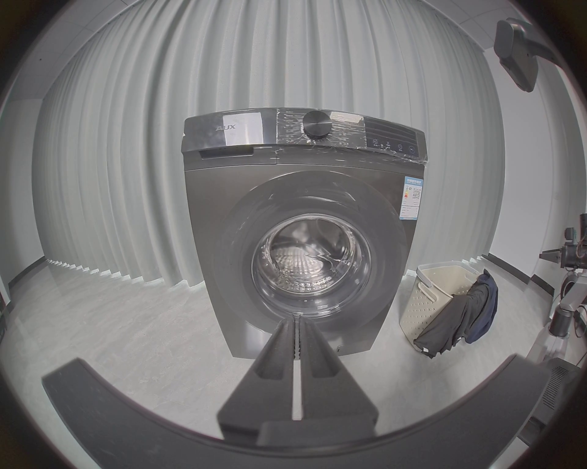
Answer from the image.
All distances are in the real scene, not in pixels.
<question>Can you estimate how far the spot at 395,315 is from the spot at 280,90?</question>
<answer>Around 1.415 meters.</answer>
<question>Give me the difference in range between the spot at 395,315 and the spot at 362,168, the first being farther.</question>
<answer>Around 0.438 meters.</answer>
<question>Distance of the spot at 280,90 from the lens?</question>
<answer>Around 0.675 meters.</answer>
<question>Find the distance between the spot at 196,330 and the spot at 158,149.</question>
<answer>Around 1.052 meters.</answer>
